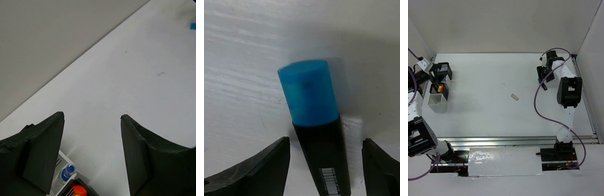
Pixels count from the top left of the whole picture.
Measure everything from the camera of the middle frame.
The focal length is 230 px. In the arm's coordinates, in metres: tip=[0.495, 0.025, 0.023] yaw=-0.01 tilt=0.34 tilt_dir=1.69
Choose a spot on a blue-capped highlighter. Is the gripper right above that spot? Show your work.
Blue-capped highlighter: at (318, 126)
Where the gripper would land: (325, 142)
Error right in the picture: about -0.001 m
Error up in the picture: about 0.022 m
Picture right, in the arm's axes = (cos(yaw), sin(yaw)) = (cos(-0.01), sin(-0.01)) = (1.000, -0.010)
Picture up, in the arm's axes = (-sin(yaw), cos(yaw)) = (0.010, 1.000)
Move = error right * picture right + error up * picture up = -0.001 * (1.000, -0.010) + 0.022 * (0.010, 1.000) = (-0.001, 0.022) m
Target = tip + move = (0.495, 0.025) + (-0.001, 0.022) = (0.494, 0.047) m
Length of the move = sqrt((-0.001)^2 + 0.022^2) = 0.022 m
Lined up (within 0.02 m)? 0.022 >= 0.02, so no
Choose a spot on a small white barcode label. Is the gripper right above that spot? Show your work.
Small white barcode label: at (329, 180)
Where the gripper would land: (325, 142)
Error right in the picture: about 0.003 m
Error up in the picture: about -0.024 m
Picture right, in the arm's axes = (cos(yaw), sin(yaw)) = (cos(-0.01), sin(-0.01)) = (1.000, -0.010)
Picture up, in the arm's axes = (-sin(yaw), cos(yaw)) = (0.010, 1.000)
Move = error right * picture right + error up * picture up = 0.003 * (1.000, -0.010) + (-0.024) * (0.010, 1.000) = (0.003, -0.024) m
Target = tip + move = (0.495, 0.025) + (0.003, -0.024) = (0.498, 0.001) m
Length of the move = sqrt(0.003^2 + (-0.024)^2) = 0.024 m
Lined up (within 0.02 m)? 0.024 >= 0.02, so no
